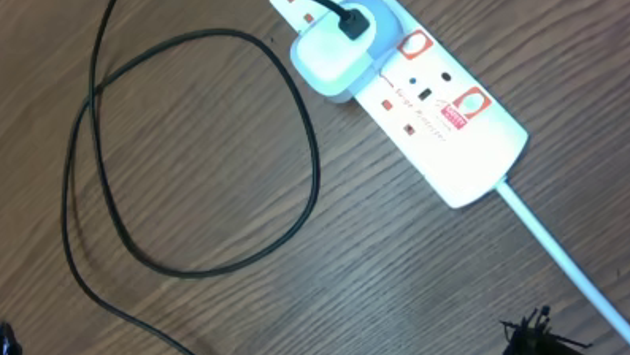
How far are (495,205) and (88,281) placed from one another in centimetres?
33.3

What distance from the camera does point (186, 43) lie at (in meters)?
0.427

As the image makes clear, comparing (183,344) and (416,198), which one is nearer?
(416,198)

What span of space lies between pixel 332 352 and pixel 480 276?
0.115 metres

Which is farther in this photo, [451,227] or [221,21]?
[221,21]

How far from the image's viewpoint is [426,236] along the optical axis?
1.201ft

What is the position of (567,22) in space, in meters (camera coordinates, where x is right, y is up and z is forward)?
(0.164, 0.102, 0.354)

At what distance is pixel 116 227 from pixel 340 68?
0.235 m

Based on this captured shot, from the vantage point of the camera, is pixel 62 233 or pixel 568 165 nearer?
pixel 568 165

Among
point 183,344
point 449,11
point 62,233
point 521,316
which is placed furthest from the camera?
point 62,233

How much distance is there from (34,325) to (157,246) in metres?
0.148

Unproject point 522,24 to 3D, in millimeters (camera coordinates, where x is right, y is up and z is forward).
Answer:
(139, 104, 361)

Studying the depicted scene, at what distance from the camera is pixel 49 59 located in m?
0.464

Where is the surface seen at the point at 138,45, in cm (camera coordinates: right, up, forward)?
(-15.6, 11.8, 43.9)

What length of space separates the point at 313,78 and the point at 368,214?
10.7 cm

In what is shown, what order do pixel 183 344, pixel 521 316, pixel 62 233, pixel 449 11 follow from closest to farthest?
pixel 521 316
pixel 449 11
pixel 183 344
pixel 62 233

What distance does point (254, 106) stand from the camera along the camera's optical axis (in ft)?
1.333

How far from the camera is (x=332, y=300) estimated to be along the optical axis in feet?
1.242

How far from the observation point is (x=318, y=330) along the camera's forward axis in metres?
0.379

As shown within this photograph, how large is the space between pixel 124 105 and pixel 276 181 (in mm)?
159

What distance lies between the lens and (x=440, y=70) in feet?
1.145

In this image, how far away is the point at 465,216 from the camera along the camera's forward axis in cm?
36.1

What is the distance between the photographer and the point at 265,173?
1.309ft
